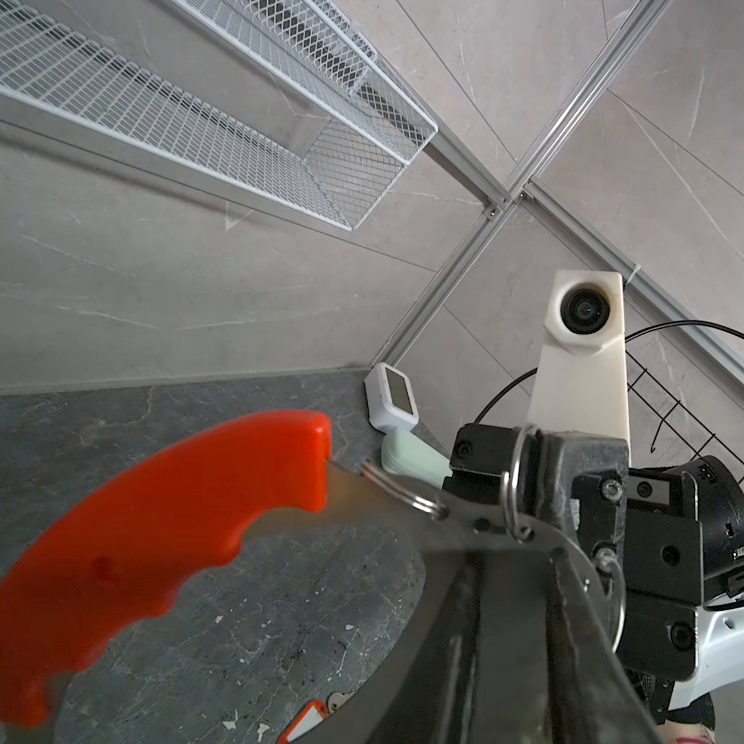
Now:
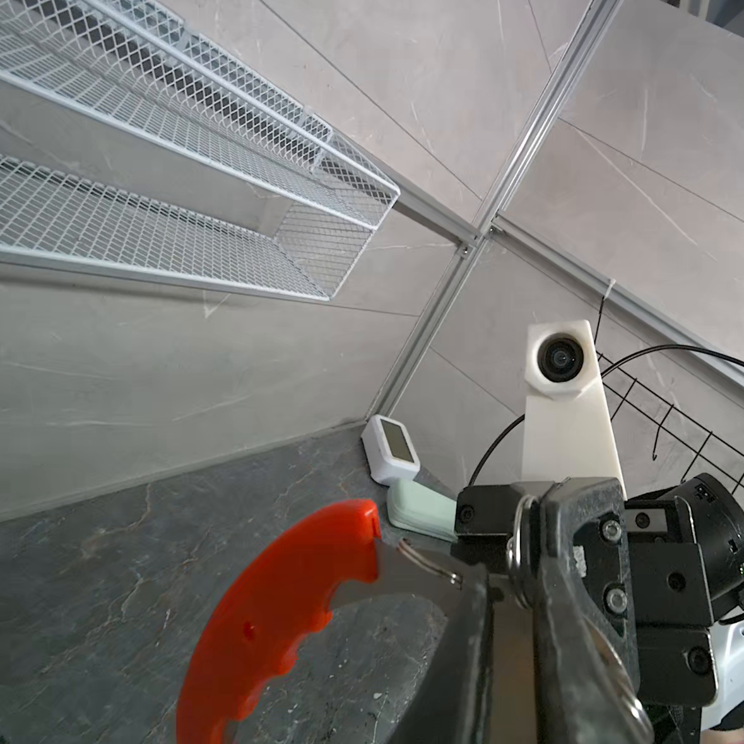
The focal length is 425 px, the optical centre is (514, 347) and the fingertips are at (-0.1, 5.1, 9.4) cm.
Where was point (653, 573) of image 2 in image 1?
[647, 543]
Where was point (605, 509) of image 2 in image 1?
[609, 466]
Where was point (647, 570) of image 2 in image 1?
[642, 538]
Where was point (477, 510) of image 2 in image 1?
[475, 448]
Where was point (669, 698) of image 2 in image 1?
[645, 666]
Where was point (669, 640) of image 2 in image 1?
[654, 610]
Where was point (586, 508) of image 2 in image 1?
[590, 458]
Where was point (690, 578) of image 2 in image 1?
[685, 554]
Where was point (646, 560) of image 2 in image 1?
[642, 528]
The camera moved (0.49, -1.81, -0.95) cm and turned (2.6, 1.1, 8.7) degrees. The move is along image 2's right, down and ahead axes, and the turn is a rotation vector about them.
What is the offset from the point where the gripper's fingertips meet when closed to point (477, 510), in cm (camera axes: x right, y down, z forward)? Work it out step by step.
In image 1: (475, 448)
Lens distortion: small, but non-square pixels can throw off triangulation
Depth by eye ≈ 18.1 cm
Right of the camera ≈ -1.6 cm
Down from the camera ≈ 6.5 cm
From the fingertips = (right, down, depth) - fingertips = (-1.6, 6.5, 18.1) - (-0.1, 5.1, 9.4) = (-1.5, 1.4, 8.7) cm
Between the fingers? no
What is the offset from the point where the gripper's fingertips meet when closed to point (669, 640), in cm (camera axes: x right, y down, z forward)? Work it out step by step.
In image 1: (654, 610)
Lens distortion: small, but non-square pixels can throw off triangulation
Depth by eye ≈ 14.7 cm
Right of the camera ≈ 5.4 cm
Down from the camera ≈ 9.5 cm
From the fingertips = (right, down, depth) - fingertips = (5.4, 9.5, 14.7) - (-0.1, 5.1, 9.4) = (5.5, 4.4, 5.3) cm
Between the fingers? no
